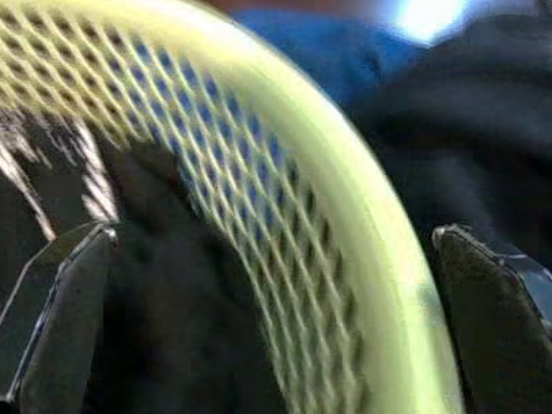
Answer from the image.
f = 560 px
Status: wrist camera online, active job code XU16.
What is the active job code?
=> XU16
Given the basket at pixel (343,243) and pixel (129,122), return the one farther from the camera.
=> pixel (129,122)
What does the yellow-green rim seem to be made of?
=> It seems to be made of plastic.
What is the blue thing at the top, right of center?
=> Blue cloth
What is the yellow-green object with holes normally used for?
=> It is normally used for holding or carrying things such as laundry.
